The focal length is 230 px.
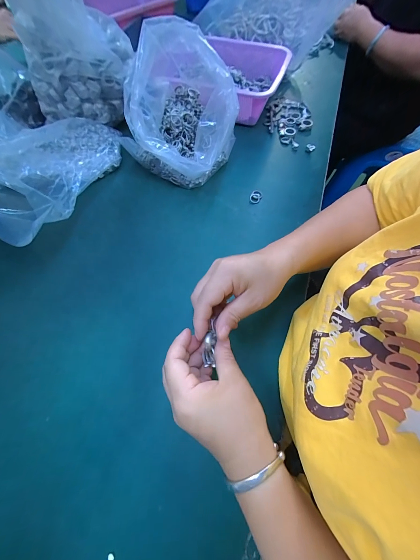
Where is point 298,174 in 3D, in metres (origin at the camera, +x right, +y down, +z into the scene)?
(0.179, -0.215, 0.468)

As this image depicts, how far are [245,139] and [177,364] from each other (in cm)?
51.1

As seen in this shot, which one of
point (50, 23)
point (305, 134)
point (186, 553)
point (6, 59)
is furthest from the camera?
point (6, 59)

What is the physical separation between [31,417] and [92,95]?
22.14 inches

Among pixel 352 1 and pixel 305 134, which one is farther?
pixel 352 1

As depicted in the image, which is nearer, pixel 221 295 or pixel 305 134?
pixel 221 295

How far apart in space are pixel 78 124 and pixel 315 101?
541 millimetres

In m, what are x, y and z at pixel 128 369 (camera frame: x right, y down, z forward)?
(-0.109, 0.120, 0.309)

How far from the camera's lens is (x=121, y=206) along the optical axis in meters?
0.444

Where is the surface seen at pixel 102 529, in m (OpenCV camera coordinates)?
(-0.111, 0.258, 0.239)

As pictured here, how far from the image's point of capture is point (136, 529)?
24.0cm

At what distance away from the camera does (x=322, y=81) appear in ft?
1.923

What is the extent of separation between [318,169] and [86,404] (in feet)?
1.848

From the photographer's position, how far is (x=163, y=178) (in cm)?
47.0

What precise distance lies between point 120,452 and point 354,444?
0.249 meters

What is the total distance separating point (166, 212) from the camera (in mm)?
444

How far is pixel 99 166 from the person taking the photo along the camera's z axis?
0.459m

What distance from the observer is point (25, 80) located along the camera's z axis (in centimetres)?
51.0

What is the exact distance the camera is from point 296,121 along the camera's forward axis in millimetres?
525

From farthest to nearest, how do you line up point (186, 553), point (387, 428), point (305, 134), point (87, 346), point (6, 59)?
point (6, 59), point (305, 134), point (87, 346), point (186, 553), point (387, 428)

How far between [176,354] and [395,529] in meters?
0.165

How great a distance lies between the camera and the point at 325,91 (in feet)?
1.886
